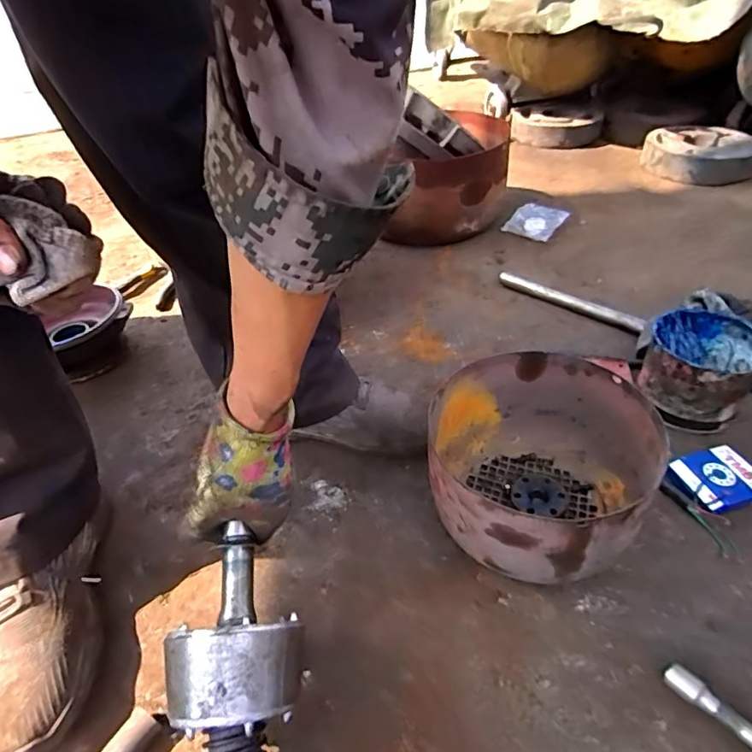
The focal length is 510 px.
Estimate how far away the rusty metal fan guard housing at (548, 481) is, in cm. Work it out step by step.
Edges: (427, 463), (668, 463)
Real size ≈ 24.3 cm
Size in the image = 668 − 427 = 241 px
Depth = focal length × real size ÷ size in the image = 510 × 24.3 ÷ 241 = 51.4 cm
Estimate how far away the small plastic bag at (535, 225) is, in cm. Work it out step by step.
Edges: (501, 230), (569, 212)
Real size ≈ 14.6 cm
Size in the image = √((569 − 501)² + (230 − 212)²) = 70 px
Depth = focal length × real size ÷ size in the image = 510 × 14.6 ÷ 70 = 106.4 cm
